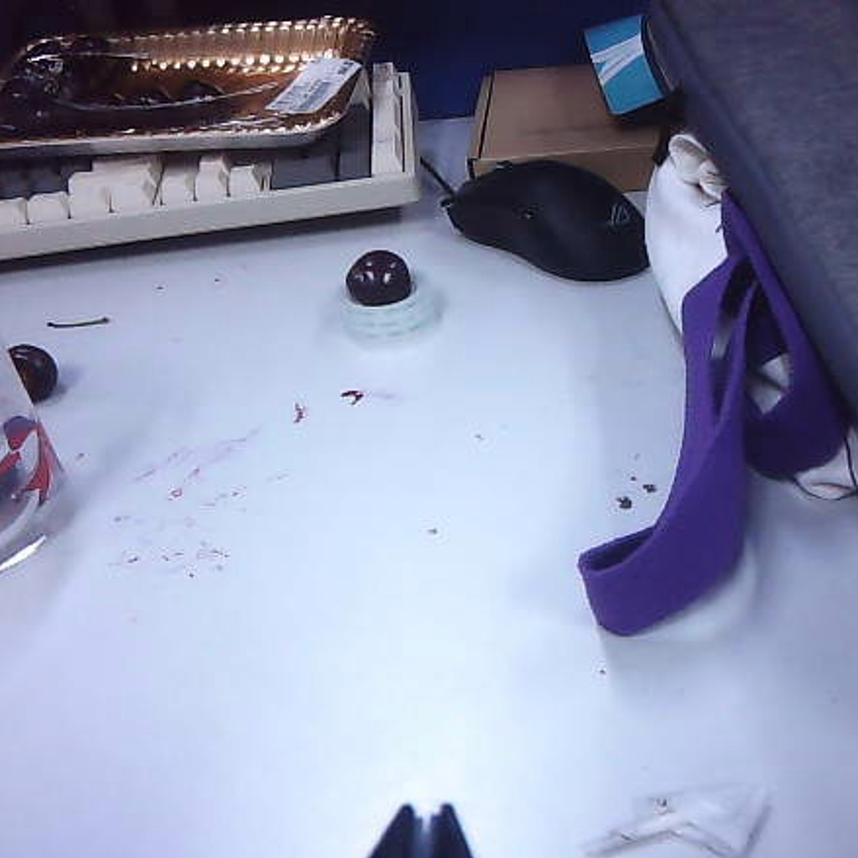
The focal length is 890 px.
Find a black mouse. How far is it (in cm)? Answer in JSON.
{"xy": [546, 214], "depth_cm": 45.4}
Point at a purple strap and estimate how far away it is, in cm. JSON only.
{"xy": [712, 491], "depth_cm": 26.4}
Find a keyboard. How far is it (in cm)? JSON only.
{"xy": [167, 186], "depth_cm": 51.6}
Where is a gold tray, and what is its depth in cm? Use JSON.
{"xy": [167, 67], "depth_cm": 57.7}
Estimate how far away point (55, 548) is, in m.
0.327
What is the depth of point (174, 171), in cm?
52.5
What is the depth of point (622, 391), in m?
0.373
